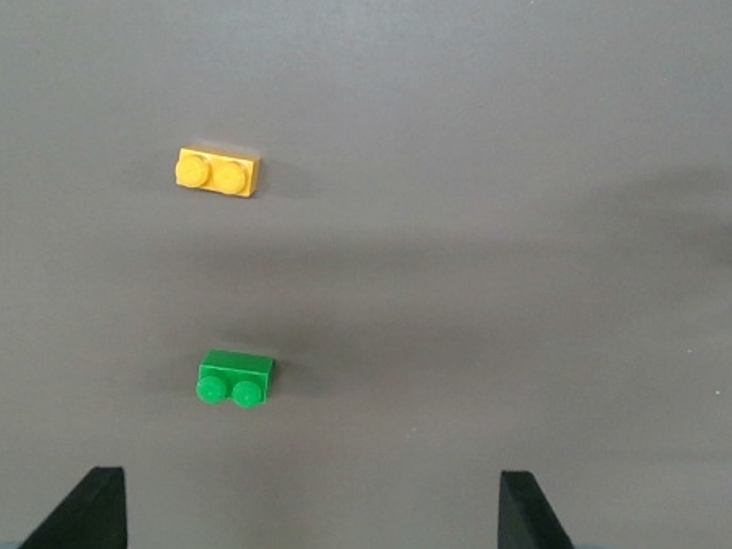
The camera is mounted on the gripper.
Does the distance from the fingertips to the green two-stud brick at pixel (229, 375), in a straight line, come to more than 34 cm? (Y/N)
Y

Which horizontal direction, as seen in the wrist camera image, should the yellow block at pixel (204, 168) be moved so it's aligned with the gripper?
Right

With respect to the picture, does the green two-stud brick at pixel (229, 375) head down or up to reach the yellow block at pixel (204, 168)?
Up

With a forward move of 19 cm, do the fingertips end up beyond where they'd be level with the yellow block at pixel (204, 168)? (Y/N)
N

